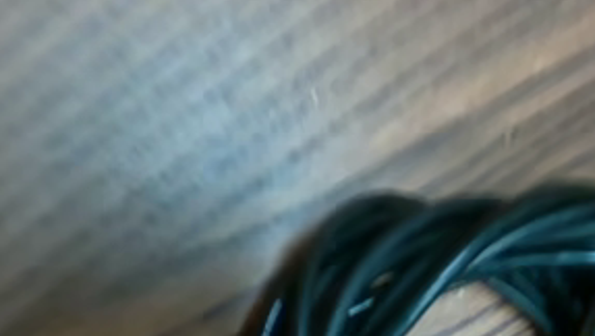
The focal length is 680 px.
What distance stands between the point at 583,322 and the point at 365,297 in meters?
0.05

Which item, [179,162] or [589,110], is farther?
[589,110]

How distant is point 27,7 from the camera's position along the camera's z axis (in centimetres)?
14.8

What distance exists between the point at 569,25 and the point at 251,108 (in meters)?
0.08

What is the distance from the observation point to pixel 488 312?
16.0 centimetres

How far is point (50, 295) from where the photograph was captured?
0.14 metres

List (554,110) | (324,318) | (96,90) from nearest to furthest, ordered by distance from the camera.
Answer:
(324,318) → (96,90) → (554,110)

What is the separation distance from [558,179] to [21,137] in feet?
0.41

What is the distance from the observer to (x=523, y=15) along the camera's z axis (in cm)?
17.2

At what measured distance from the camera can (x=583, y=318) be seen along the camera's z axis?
15.0 centimetres

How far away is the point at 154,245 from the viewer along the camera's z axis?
0.15m

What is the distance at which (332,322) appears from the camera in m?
0.13

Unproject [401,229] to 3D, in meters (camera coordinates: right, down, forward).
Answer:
(0.020, 0.012, 0.136)

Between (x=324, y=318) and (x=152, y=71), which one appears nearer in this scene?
(x=324, y=318)

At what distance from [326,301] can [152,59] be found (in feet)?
0.22

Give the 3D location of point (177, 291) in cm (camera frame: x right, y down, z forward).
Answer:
(-2.7, 2.7, 14.6)

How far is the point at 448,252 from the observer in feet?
0.44

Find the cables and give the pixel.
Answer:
(450, 241)
